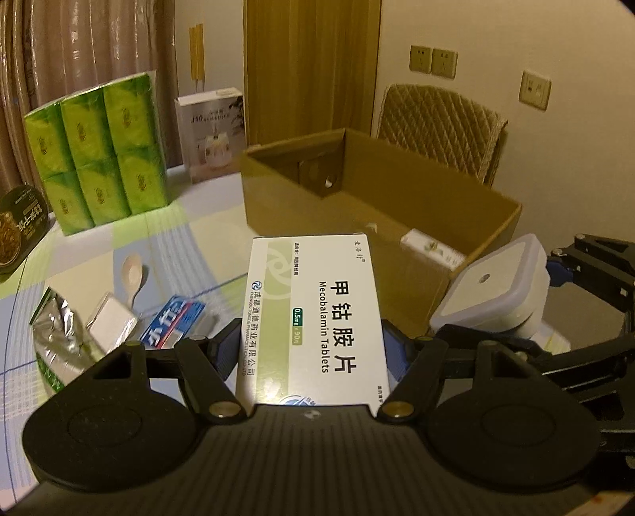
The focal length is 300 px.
Q: Where in the image do you see a white product box, and how far from the camera (in centimetres)?
A: (210, 131), 54.9 centimeters
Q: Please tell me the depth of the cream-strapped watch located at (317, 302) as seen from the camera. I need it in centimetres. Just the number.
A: Not visible.
